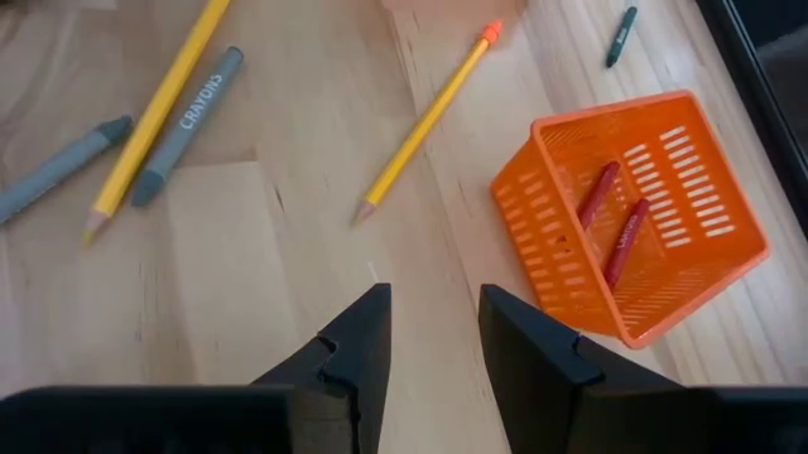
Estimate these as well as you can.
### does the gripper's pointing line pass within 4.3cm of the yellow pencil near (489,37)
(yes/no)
No.

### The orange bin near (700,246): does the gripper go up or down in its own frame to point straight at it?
down

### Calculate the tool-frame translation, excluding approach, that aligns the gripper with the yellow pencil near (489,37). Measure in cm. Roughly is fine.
5 right; 8 up

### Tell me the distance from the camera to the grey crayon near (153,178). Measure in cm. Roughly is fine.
17

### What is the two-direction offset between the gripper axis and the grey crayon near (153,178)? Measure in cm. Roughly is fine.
11 left; 2 up

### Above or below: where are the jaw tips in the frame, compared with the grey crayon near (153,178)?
Below.

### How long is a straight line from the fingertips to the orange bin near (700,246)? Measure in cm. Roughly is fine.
25

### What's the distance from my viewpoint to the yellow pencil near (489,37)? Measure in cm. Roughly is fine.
27

